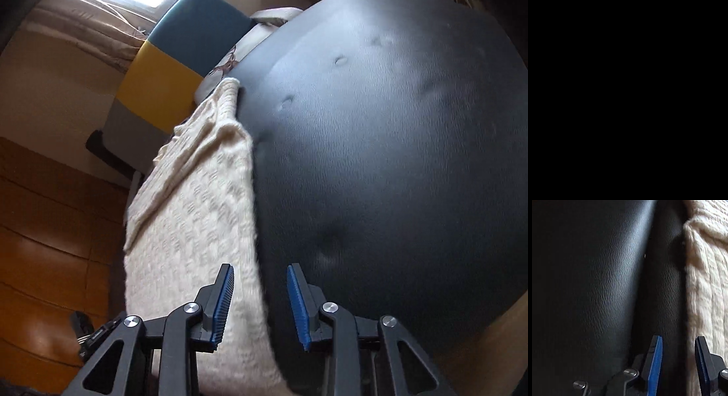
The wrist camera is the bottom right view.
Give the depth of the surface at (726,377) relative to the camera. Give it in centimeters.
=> 6.8 cm
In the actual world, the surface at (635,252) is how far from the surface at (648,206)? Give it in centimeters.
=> 11.0 cm
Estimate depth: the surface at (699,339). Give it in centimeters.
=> 10.7 cm
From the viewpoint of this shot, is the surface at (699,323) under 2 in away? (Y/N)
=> N
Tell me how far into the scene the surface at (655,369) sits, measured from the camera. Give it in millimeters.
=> 93 mm
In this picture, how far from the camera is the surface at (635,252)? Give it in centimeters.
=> 17.6 cm
